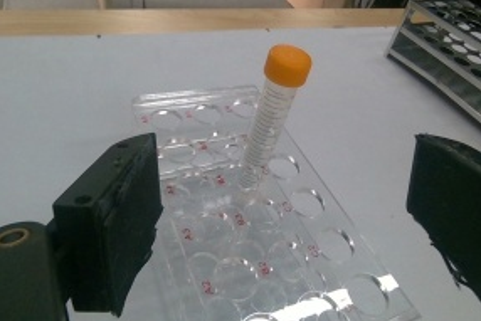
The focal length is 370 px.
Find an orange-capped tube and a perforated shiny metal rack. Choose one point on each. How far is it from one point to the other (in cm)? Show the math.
Orange-capped tube: at (288, 64), depth ~ 16.4 cm
Perforated shiny metal rack: at (471, 54), depth ~ 40.2 cm
Offset across the image ~ 24.0 cm
Depth offset = 40.2 - 16.4 = 23.8 cm
Total distance = sqrt(offset across the image**2 + depth offset**2) = sqrt(24.0**2 + 23.8**2) = 33.8 cm
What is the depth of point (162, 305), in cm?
19.6
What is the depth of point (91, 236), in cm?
6.6
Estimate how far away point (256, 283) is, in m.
0.143
